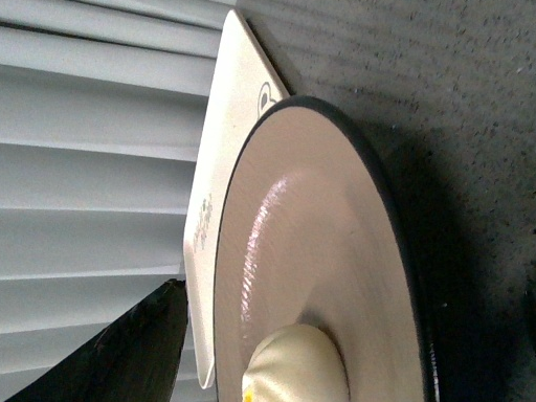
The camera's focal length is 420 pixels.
<question>How far should you strafe to line up with the plate @ (x=312, y=251) in m?</question>
<answer>left by 0.008 meters</answer>
<question>Ignoring left-right and up-down, how far ahead of the fingers along the approach axis is the plate @ (x=312, y=251)?
[A] 0.104 meters
[B] 0.032 meters
[C] 0.070 meters
[D] 0.047 meters</question>
<answer>A</answer>
